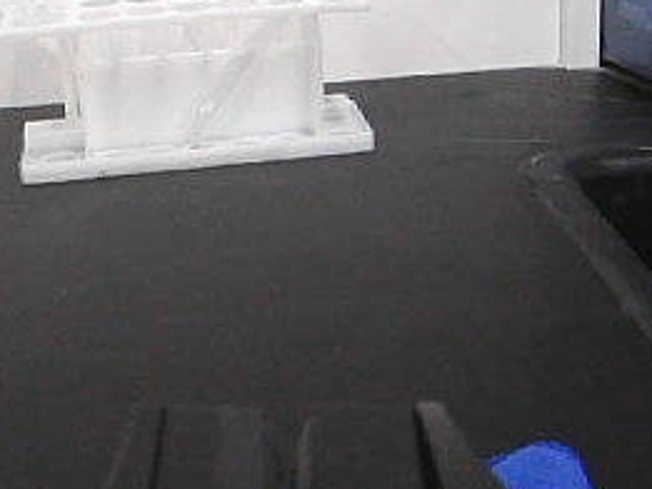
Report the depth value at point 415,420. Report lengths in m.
0.114 m

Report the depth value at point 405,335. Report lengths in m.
0.560 m

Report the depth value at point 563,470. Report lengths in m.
0.439 m

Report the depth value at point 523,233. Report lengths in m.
0.657 m

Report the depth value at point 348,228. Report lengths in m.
0.674 m

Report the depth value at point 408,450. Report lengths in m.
0.109 m

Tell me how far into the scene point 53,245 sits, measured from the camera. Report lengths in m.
0.667 m

